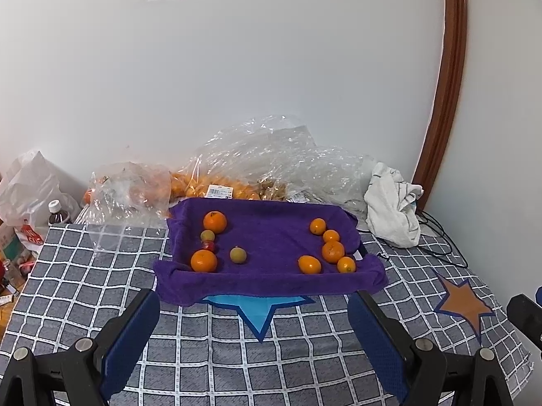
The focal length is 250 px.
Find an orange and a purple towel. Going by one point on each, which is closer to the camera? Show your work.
Orange: pixel (204, 260), depth ≈ 37.0 cm
Purple towel: pixel (273, 231), depth ≈ 49.1 cm
Depths: 37.0 < 49.1
Closer: orange
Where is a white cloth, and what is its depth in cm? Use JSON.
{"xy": [389, 197], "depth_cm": 50.6}
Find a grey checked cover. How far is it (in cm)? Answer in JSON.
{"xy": [208, 397], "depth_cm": 22.7}
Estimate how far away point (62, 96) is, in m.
0.447
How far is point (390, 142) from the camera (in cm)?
64.7
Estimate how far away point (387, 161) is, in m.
0.681
